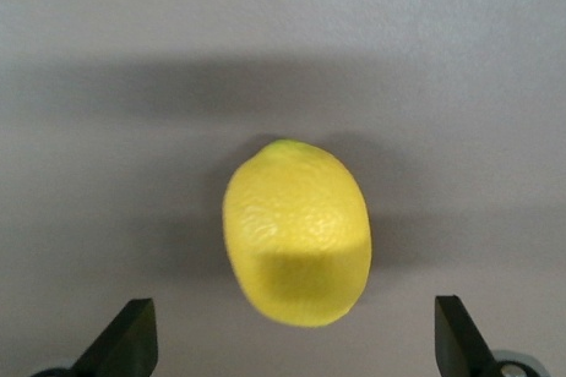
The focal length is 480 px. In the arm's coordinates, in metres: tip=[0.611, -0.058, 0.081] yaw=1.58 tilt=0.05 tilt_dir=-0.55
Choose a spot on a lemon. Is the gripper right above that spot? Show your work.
Lemon: at (295, 214)
Where the gripper would land: (303, 259)
Offset right in the picture: about -0.003 m
Offset up in the picture: about 0.018 m
Picture right, in the arm's axes = (cos(yaw), sin(yaw)) = (cos(1.58), sin(1.58)) = (-0.009, 1.000)
Picture up, in the arm's axes = (-sin(yaw), cos(yaw)) = (-1.000, -0.009)
Move = offset right * picture right + offset up * picture up = -0.003 * (-0.009, 1.000) + 0.018 * (-1.000, -0.009) = (-0.018, -0.003) m
New position = tip + move = (0.611, -0.058) + (-0.018, -0.003) = (0.593, -0.061) m
Length of the move = sqrt((-0.018)^2 + (-0.003)^2) = 0.018 m
Lined up (within 0.02 m)? 0.018 < 0.02, so yes
